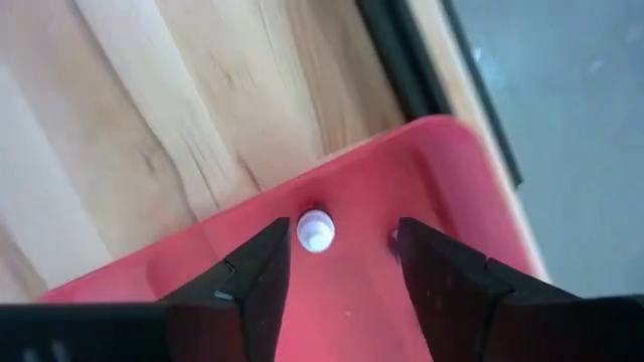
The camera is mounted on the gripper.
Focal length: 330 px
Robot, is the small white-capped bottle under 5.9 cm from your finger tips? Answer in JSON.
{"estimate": true}
